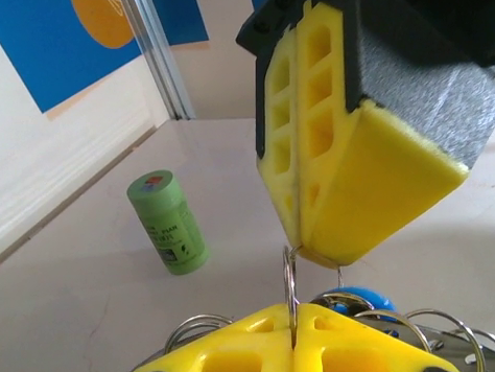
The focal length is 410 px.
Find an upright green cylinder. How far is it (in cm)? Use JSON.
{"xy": [168, 222], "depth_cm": 41.0}
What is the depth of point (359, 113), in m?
0.08
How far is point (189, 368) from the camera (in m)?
0.07
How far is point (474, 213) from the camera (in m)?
0.42
